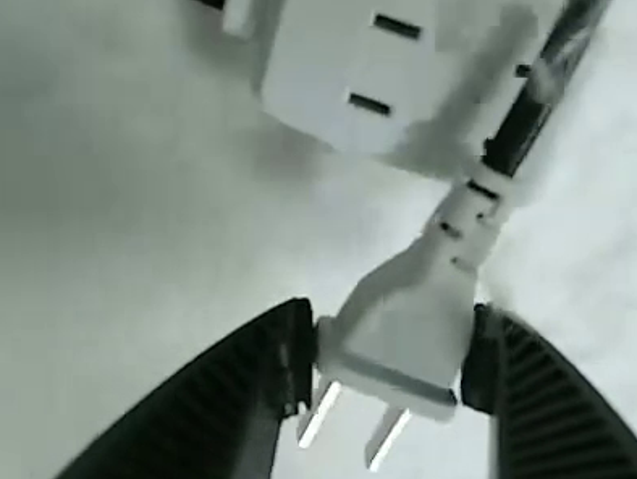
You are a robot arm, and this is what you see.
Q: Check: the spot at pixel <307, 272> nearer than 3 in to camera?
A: Nope
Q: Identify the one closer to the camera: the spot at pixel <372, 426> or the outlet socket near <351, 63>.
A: The nearer one is the outlet socket near <351, 63>.
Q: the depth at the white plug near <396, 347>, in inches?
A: 4.7 in, roughly.
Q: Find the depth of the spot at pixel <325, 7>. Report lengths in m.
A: The camera is 0.118 m from the spot at pixel <325, 7>.
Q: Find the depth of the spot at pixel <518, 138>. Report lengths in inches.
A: Approximately 4.5 in.
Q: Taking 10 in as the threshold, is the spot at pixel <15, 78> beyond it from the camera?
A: Nope
